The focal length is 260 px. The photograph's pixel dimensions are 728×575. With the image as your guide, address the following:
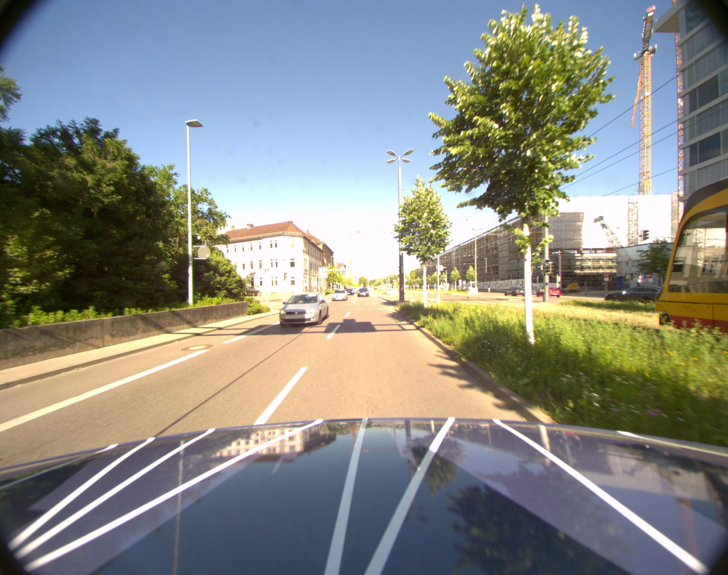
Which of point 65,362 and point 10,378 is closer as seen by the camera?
point 10,378

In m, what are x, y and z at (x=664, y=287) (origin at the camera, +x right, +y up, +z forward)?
(6.46, 0.07, 5.52)

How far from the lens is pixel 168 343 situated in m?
8.30

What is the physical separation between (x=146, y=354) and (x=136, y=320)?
1.53 meters

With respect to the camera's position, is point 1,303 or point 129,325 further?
point 129,325

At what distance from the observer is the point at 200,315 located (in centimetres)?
1106

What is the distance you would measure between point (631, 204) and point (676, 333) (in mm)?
77829

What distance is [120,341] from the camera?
7524 mm

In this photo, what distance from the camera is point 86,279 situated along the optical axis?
874 cm

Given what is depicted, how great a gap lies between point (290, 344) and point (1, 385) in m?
5.49

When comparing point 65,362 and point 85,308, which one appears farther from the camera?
point 85,308

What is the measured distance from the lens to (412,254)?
15.9 metres

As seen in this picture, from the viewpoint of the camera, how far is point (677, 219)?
530 cm

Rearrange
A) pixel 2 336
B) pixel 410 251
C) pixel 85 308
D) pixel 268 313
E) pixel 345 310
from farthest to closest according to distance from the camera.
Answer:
1. pixel 345 310
2. pixel 268 313
3. pixel 410 251
4. pixel 85 308
5. pixel 2 336

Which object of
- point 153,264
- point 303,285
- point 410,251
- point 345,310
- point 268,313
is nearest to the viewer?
point 153,264

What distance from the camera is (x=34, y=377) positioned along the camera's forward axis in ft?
16.8

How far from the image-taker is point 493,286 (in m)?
70.4

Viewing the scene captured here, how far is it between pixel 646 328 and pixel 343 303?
22.2 m

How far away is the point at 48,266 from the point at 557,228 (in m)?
74.8

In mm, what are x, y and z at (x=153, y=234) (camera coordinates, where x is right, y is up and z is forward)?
(-8587, 2246, 10369)

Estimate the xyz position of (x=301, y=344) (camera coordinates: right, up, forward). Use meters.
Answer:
(-1.98, -1.67, 7.90)

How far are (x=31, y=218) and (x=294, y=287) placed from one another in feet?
146

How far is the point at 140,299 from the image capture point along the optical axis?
374 inches
